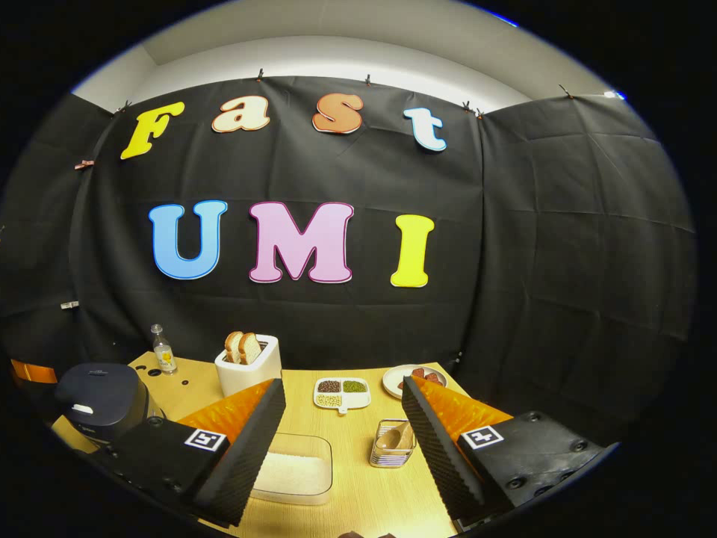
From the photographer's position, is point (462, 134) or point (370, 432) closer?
point (370, 432)

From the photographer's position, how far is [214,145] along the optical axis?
2.215 ft

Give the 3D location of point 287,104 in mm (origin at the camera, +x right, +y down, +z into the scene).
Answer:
(-272, -776, 735)

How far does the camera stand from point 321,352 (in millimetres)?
843

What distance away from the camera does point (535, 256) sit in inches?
31.06

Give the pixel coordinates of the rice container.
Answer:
[296, 469]

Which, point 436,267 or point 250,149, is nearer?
point 250,149

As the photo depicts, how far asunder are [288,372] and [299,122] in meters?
1.05

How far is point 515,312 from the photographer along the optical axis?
832mm

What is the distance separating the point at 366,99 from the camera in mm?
841

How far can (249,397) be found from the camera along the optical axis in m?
0.10

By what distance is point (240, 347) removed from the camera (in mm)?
489

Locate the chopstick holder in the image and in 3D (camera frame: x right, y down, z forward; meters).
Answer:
(395, 448), at (0.074, 0.360, 0.309)

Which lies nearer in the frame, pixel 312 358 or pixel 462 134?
pixel 312 358

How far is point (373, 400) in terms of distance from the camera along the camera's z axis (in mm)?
573

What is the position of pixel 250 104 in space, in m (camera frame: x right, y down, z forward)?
(-0.428, -0.786, 0.693)

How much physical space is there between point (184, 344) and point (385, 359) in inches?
31.82

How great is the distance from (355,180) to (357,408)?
851mm

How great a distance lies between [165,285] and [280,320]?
1.534 ft
